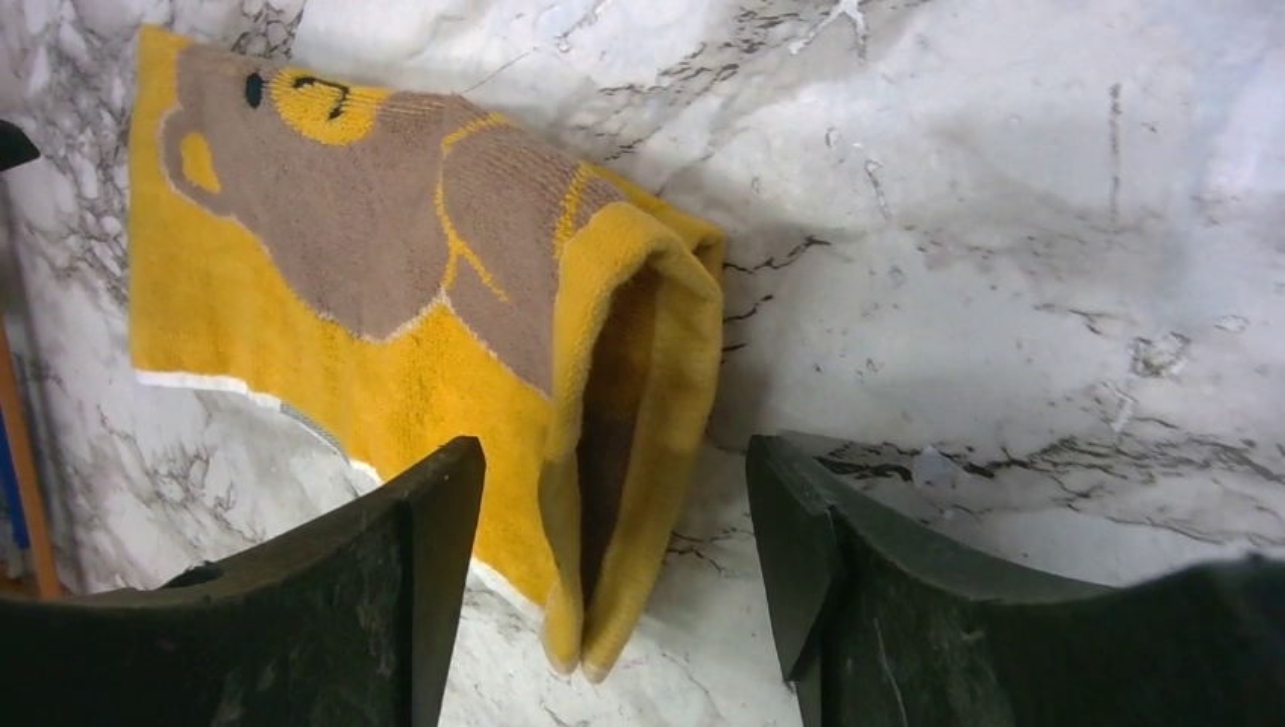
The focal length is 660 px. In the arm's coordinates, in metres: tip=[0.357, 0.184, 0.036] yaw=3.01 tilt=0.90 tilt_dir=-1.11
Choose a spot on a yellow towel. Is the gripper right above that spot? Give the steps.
Yellow towel: pixel (422, 279)
Where the gripper would land: (617, 448)
Gap right in the image ≈ -0.059 m
Gap up in the image ≈ 0.038 m
Image right, in the arm's axes = (cos(yaw), sin(yaw)) = (cos(3.01), sin(3.01)) = (-0.991, 0.131)
Image up, in the arm's axes = (-sin(yaw), cos(yaw)) = (-0.131, -0.991)
Move = gap right × image right + gap up × image up = -0.059 × (-0.991, 0.131) + 0.038 × (-0.131, -0.991) = (0.053, -0.045) m
Goal = tip + move = (0.357, 0.184) + (0.053, -0.045) = (0.410, 0.139) m
Distance to move = √(0.053² + (-0.045)²) = 0.070 m
Lined up (within 0.02 m)? 0.070 ≥ 0.02, so no
